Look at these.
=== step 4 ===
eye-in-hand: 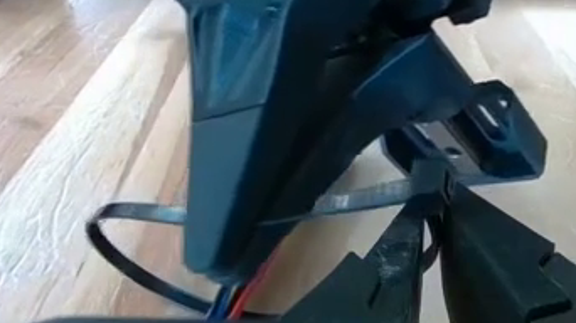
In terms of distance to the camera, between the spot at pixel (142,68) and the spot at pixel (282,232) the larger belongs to the spot at pixel (142,68).
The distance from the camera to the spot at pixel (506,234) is 3 inches.
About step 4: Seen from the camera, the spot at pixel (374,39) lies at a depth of 6 inches.
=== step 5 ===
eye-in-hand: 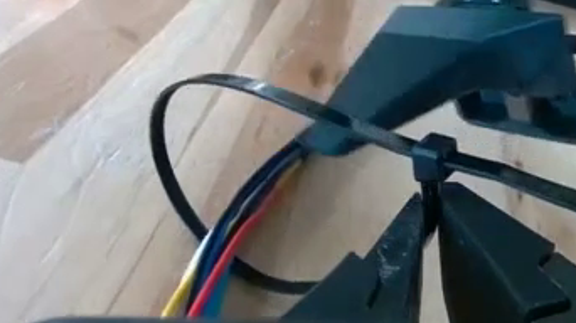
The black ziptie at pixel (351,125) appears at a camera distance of 5 inches.
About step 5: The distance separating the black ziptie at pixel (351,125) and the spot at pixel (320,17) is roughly 8 inches.
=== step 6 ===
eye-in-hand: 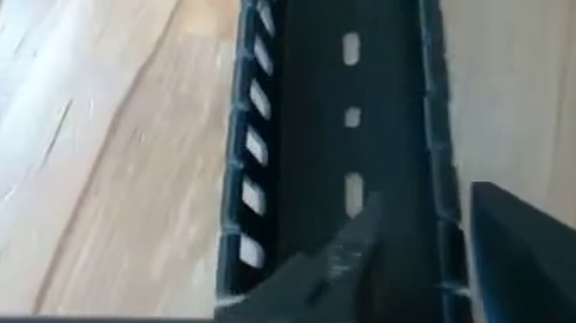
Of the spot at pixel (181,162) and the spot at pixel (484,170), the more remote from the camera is the spot at pixel (181,162).
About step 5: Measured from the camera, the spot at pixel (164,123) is 9 inches away.
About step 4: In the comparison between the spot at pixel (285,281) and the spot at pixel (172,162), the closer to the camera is the spot at pixel (285,281).
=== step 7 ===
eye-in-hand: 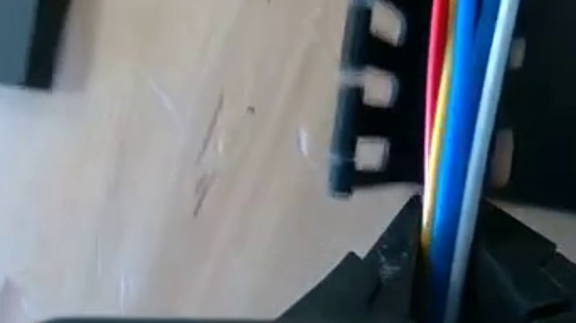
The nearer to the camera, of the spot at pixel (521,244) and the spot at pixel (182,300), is the spot at pixel (521,244).
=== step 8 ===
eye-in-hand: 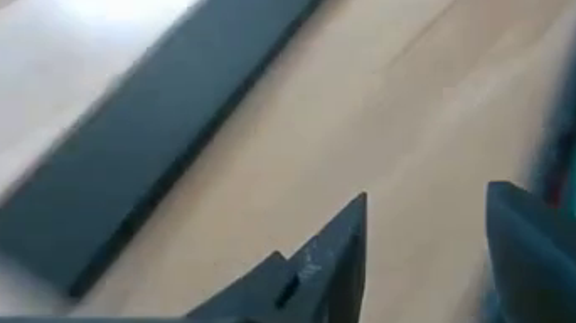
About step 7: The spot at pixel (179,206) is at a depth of 7 inches.
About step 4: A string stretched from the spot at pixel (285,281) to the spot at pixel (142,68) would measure 7 inches.
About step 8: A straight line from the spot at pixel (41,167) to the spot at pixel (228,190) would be 3 inches long.
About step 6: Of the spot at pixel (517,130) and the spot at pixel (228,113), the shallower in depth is the spot at pixel (517,130).
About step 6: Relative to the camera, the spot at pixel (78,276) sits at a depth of 7 inches.
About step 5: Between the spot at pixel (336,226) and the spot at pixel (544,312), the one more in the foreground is the spot at pixel (544,312).
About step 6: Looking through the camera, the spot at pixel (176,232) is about 7 inches away.
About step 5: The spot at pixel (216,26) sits 11 inches from the camera.
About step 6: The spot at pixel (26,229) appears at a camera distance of 7 inches.
